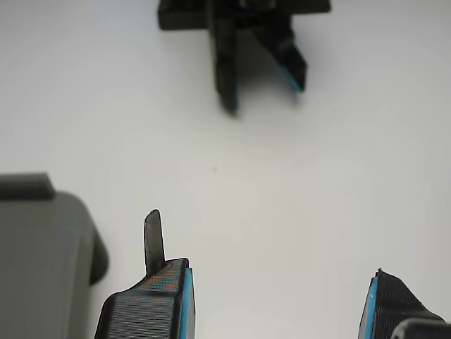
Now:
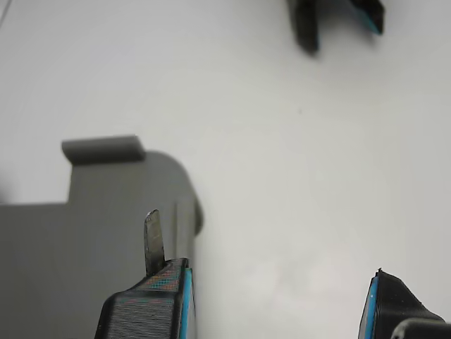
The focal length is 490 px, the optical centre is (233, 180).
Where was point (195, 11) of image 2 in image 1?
[126, 73]
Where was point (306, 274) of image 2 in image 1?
[206, 323]
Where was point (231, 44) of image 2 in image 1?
[155, 103]
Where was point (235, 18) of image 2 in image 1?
[163, 80]
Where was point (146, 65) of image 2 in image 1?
[75, 121]
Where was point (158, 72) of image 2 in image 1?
[84, 128]
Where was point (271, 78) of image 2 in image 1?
[189, 136]
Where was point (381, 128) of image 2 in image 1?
[296, 183]
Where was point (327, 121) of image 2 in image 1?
[240, 177]
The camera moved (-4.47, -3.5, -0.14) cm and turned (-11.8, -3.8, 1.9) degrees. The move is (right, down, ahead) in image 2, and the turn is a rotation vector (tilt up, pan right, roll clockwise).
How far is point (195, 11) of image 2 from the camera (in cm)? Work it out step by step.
Match in image 1: (126, 73)
Lens distortion: too large to triangulate
Estimated depth ≈ 44.1 cm
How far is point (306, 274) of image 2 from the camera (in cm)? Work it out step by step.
Match in image 1: (206, 323)
Lens distortion: too large to triangulate
Estimated depth ≈ 32.7 cm
